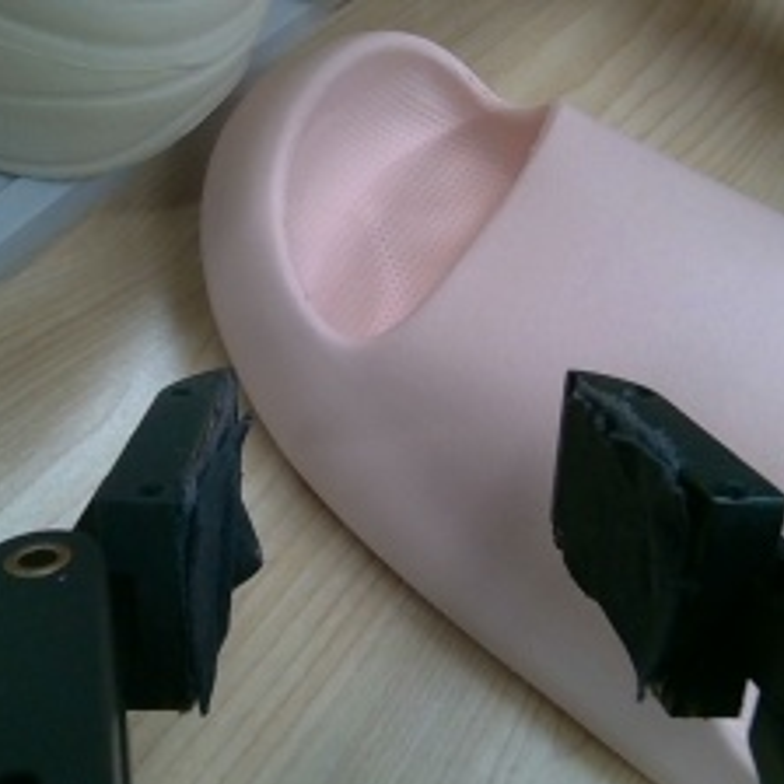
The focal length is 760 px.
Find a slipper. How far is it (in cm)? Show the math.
Pixel: (390, 330)
Edges: (434, 604), (659, 154)
Size in pixels = sqrt((659 - 434)**2 + (604 - 154)**2) = 503 px
True size ~ 10.6 cm
Distance = focal length * true size / size in pixels = 760 * 10.6 / 503 = 16.0 cm
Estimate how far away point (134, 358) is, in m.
0.17
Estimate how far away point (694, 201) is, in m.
0.15
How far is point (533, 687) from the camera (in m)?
0.18
